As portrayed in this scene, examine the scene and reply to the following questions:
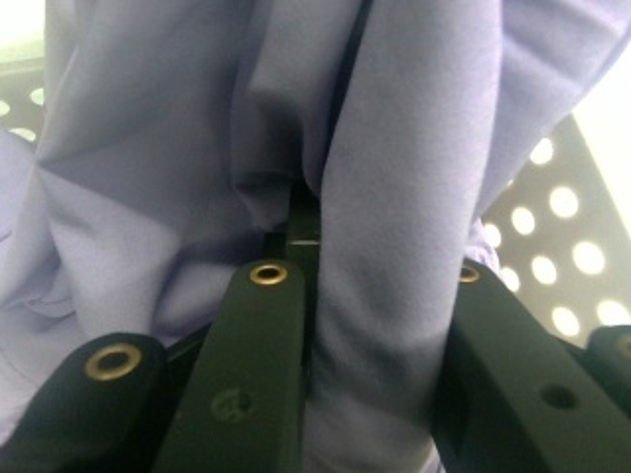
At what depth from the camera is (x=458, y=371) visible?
0.213ft

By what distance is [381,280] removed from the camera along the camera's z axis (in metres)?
0.069

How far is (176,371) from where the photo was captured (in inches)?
2.78

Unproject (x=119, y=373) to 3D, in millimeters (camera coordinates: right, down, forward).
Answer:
(-27, 19, 59)

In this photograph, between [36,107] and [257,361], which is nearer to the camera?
[257,361]

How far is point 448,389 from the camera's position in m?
0.068

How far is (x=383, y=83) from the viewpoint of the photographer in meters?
0.064

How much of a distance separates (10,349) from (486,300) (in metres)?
0.143

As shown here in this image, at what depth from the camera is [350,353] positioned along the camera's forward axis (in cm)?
7.4

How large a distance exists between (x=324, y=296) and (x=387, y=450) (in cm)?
3.1

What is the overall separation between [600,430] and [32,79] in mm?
139

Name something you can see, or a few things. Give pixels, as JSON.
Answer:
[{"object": "lilac cloth", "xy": [148, 186]}]

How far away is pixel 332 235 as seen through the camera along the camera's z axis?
7.3cm

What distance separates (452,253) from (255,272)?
0.035 m

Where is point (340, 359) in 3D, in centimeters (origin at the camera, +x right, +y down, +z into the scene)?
(0.4, 2.2, 7.5)

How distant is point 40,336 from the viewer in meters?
0.135

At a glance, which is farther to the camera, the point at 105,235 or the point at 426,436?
the point at 105,235

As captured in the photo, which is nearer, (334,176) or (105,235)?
(334,176)
